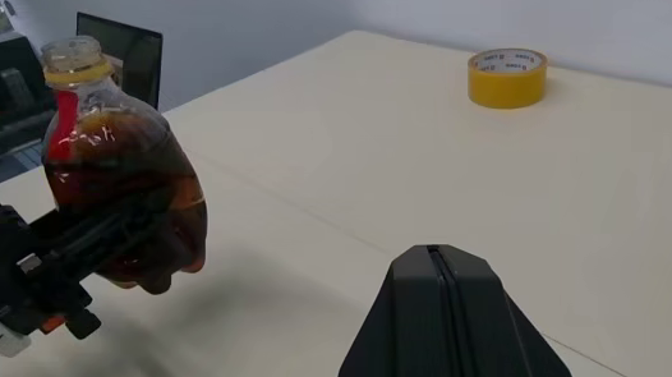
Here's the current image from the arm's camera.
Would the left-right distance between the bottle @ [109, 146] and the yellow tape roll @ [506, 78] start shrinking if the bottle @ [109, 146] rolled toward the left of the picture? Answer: no
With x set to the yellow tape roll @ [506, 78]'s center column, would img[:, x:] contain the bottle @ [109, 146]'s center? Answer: no
